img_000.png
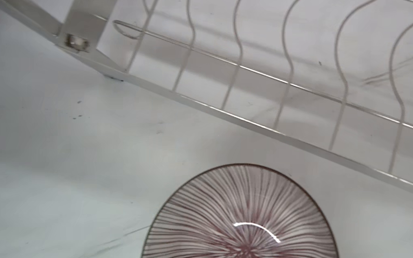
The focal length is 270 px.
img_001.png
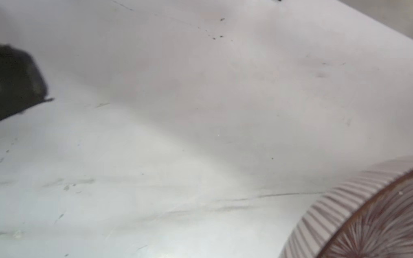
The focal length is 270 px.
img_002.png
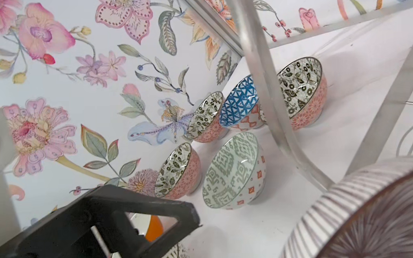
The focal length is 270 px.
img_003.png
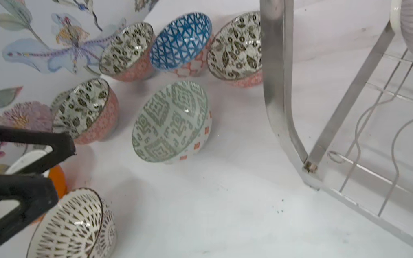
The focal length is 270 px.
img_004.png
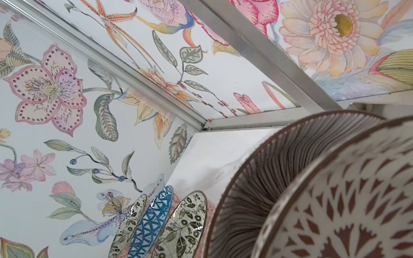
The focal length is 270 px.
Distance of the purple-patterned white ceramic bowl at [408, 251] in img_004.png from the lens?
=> 4.0in
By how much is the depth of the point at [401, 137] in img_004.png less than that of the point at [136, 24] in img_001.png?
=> 5.9in
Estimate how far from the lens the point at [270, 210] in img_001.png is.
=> 6.4in
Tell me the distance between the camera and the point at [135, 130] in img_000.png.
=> 9.9in
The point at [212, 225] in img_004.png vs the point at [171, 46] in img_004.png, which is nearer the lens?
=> the point at [212, 225] in img_004.png
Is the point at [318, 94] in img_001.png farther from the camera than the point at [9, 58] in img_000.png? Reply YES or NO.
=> NO
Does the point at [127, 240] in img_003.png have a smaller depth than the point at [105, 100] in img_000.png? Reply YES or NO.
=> NO
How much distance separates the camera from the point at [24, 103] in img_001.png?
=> 4.4in
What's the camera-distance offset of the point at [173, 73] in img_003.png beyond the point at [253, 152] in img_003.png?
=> 3.7in
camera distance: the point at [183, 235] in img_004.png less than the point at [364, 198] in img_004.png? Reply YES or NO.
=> NO
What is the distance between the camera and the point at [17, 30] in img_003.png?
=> 23.9in
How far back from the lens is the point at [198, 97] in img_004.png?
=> 25.3in
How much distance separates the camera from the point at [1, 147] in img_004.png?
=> 25.9in
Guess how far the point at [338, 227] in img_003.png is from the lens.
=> 10.1in
